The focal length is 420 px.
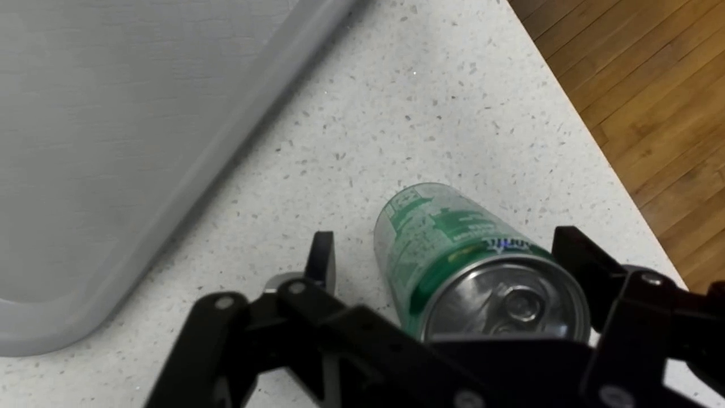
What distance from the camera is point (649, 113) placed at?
103.6 centimetres

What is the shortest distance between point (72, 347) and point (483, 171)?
0.760 ft

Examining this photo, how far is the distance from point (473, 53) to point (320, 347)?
162mm

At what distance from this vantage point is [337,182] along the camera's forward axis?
0.688 feet

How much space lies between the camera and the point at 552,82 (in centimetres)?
20.8

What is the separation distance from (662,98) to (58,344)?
1.257 m

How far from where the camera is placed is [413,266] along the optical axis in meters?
0.145

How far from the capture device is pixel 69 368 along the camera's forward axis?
0.217 meters

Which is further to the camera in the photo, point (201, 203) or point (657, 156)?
point (657, 156)

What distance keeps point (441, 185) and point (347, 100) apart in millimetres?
62

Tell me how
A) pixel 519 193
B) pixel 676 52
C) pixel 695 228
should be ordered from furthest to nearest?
pixel 695 228
pixel 676 52
pixel 519 193

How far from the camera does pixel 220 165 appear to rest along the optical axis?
7.67 inches

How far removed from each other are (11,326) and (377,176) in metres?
0.195

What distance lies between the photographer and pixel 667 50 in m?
1.005

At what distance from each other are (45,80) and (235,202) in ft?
0.316

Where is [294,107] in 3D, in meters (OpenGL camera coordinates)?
(-0.034, 0.046, -0.199)

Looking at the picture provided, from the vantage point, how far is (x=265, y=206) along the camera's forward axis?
0.684 feet

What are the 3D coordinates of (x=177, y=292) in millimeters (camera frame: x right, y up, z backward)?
(-97, -45, -214)

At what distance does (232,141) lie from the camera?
0.630 feet

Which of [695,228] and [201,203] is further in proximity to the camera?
[695,228]

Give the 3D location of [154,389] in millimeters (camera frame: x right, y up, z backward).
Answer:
(-42, -37, -83)

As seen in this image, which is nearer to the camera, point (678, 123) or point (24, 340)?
point (24, 340)

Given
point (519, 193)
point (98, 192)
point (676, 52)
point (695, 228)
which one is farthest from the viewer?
point (695, 228)
